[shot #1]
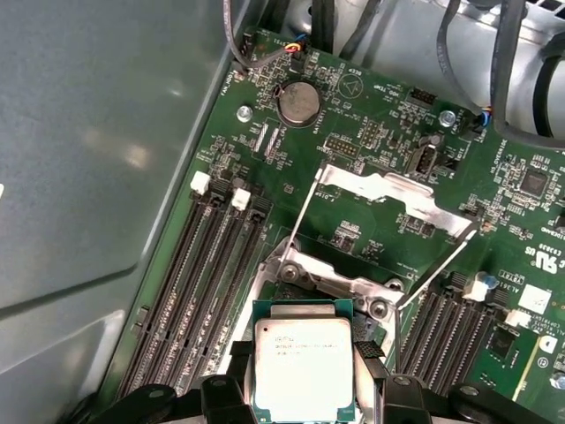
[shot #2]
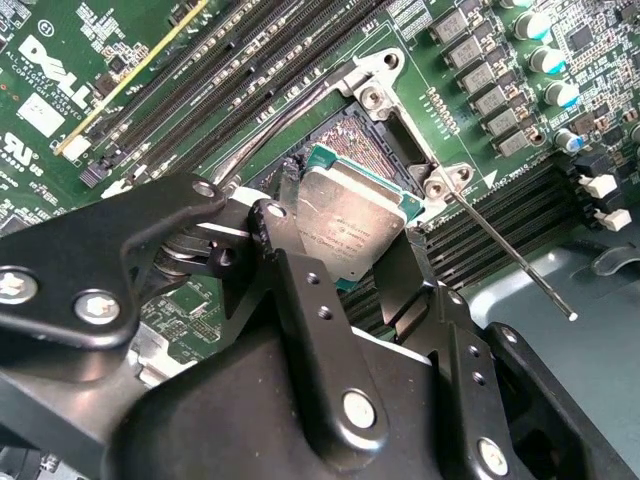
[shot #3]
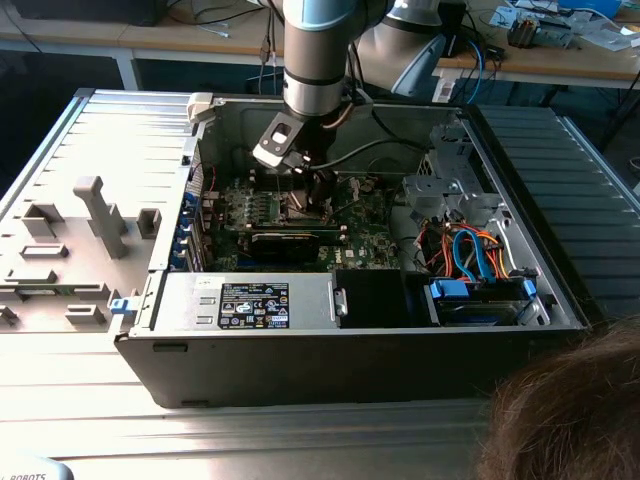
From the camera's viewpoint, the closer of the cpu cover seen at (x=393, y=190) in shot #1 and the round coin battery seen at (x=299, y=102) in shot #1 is the cpu cover.
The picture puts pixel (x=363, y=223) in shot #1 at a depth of 17.4cm.
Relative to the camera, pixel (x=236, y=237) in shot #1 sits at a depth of 17.3cm.
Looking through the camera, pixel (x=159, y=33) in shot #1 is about 11.1cm away.
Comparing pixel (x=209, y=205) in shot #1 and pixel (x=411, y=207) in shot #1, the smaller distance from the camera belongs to pixel (x=411, y=207) in shot #1.
